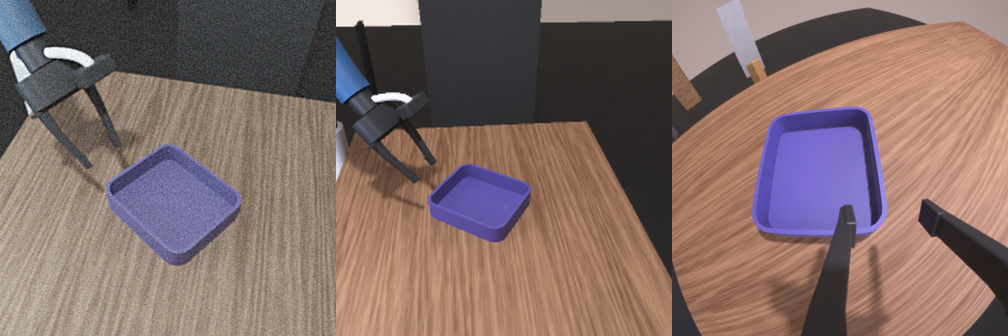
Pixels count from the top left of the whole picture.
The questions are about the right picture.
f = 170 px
Centering the tool tip on the tray calls for a sideways translation of 5.9 cm to the left.
Only counting the approach direction, the tray is forward of the fingertip plane by 14.4 cm.
